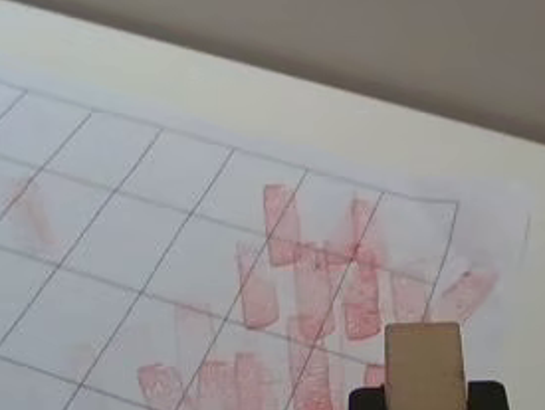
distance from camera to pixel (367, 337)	28.0 centimeters
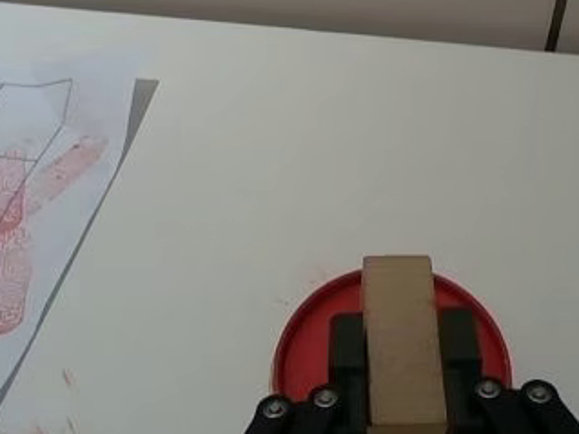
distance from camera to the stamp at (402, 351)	16.7 centimeters
